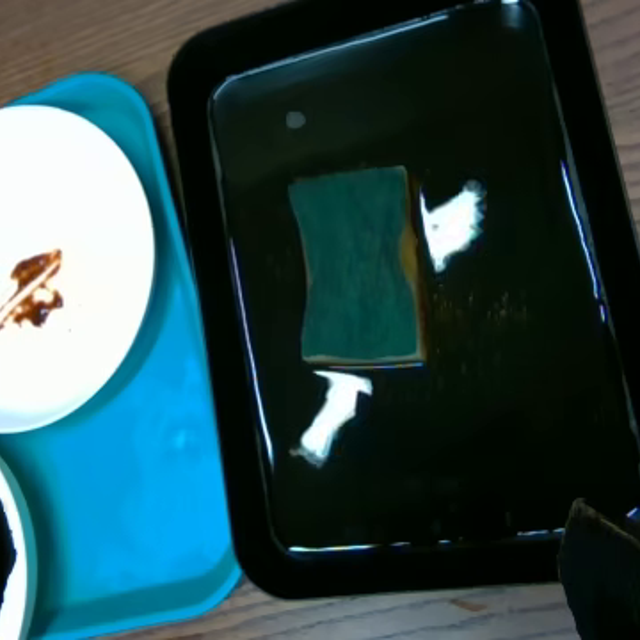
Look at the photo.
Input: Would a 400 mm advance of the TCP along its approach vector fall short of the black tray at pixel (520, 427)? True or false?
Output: false
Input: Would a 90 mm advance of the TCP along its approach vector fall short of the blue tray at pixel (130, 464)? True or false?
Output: true
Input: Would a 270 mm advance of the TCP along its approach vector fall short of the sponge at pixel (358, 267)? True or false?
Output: false
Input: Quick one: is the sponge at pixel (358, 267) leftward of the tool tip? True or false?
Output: false
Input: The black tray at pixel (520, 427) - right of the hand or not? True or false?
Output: true
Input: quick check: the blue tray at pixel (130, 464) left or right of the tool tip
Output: I'd say left.
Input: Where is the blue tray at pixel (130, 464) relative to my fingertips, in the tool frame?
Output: Using the gripper's own axes, the move from the fingertips to the blue tray at pixel (130, 464) is 84 mm left, 133 mm down and 181 mm forward.
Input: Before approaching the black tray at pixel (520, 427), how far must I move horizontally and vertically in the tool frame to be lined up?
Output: Move the gripper 107 mm right and 83 mm down.
